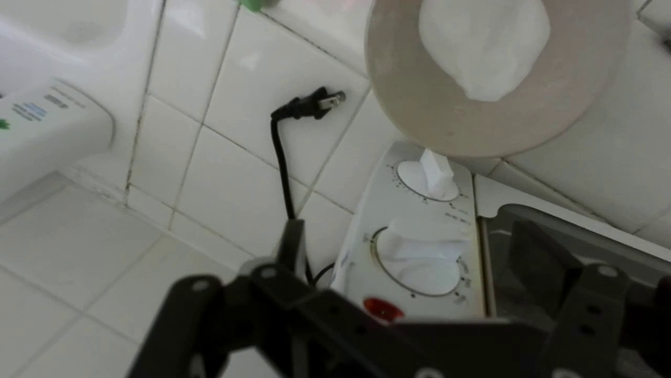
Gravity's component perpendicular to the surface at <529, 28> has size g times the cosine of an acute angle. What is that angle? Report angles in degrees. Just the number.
8

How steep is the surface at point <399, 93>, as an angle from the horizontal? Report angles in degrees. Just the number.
61

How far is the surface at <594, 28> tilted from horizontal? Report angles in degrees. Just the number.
62

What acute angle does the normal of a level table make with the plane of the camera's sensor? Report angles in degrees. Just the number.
57

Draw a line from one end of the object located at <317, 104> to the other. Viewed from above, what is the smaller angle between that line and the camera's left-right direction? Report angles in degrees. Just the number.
24

